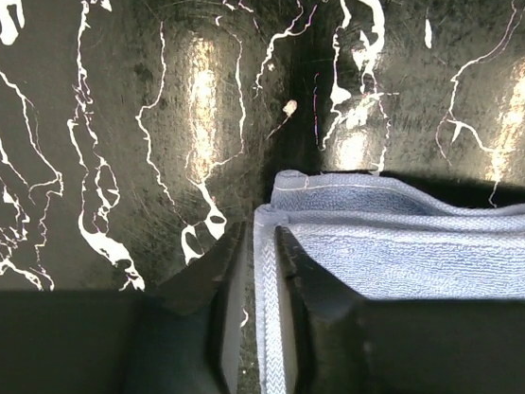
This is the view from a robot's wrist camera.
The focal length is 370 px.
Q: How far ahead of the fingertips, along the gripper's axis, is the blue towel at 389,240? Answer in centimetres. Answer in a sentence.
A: Along the gripper's pointing direction, the blue towel at 389,240 lies ahead of the fingertips by 0.7 centimeters.
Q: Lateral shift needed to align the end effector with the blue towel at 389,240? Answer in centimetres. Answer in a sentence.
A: I need to move sideways to line up with the blue towel at 389,240, and the move is 5.7 centimeters to the right.
